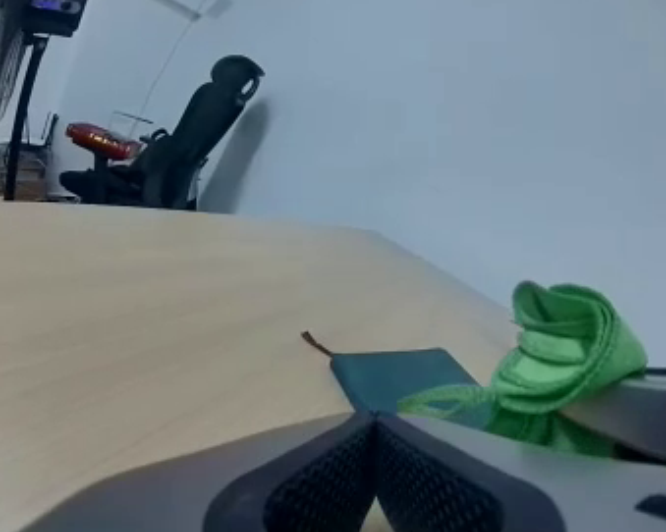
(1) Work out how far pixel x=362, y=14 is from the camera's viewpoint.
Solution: Looks like 1056mm.
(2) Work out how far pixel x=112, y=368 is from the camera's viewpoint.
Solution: Looks like 165mm.
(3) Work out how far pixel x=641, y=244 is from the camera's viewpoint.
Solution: Looks like 594mm.
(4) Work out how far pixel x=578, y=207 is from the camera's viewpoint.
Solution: Looks like 698mm.
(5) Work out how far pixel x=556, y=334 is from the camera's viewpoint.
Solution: Looks like 130mm.
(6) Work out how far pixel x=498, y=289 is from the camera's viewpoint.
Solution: Looks like 842mm.
